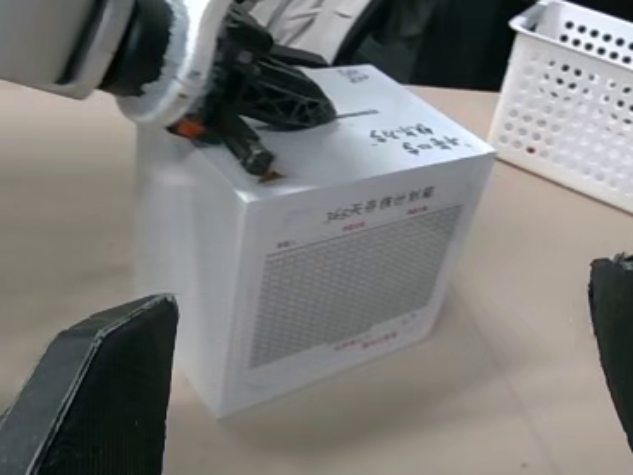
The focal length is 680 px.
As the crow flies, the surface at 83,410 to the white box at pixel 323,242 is 0.261 meters.
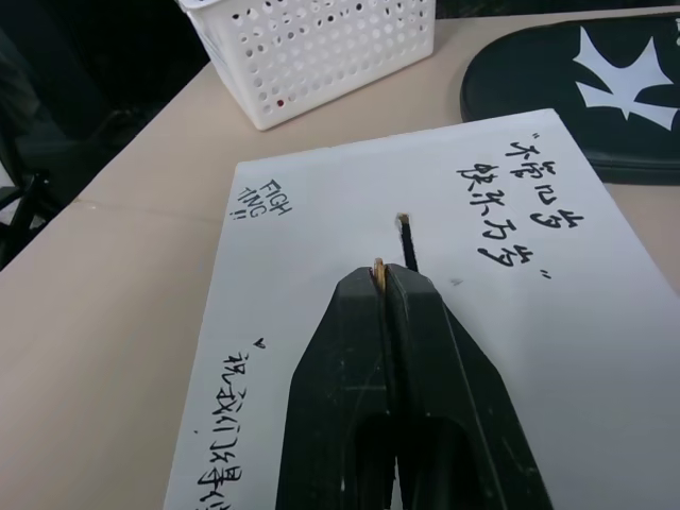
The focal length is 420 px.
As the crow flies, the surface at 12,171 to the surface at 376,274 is 1.016 meters.
